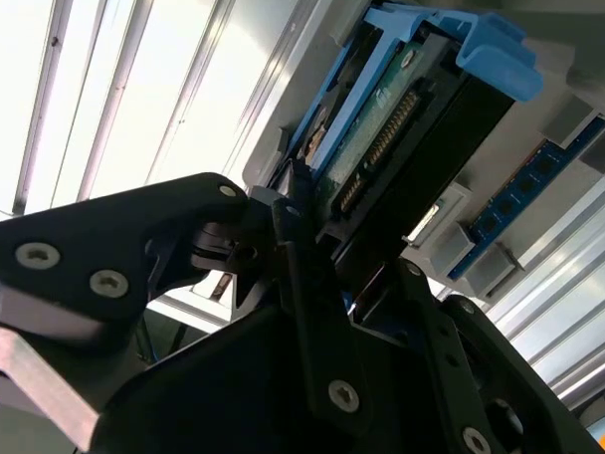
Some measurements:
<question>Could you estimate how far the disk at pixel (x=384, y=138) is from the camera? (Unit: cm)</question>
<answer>Depth: 10.7 cm.</answer>
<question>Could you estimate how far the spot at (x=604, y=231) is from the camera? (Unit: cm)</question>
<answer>Depth: 28.6 cm.</answer>
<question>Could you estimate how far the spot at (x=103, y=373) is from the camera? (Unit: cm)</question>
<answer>Depth: 6.2 cm.</answer>
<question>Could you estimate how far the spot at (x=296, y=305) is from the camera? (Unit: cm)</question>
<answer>Depth: 7.8 cm.</answer>
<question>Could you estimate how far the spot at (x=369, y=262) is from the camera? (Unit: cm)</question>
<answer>Depth: 11.6 cm.</answer>
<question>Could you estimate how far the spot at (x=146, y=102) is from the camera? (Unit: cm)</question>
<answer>Depth: 24.8 cm.</answer>
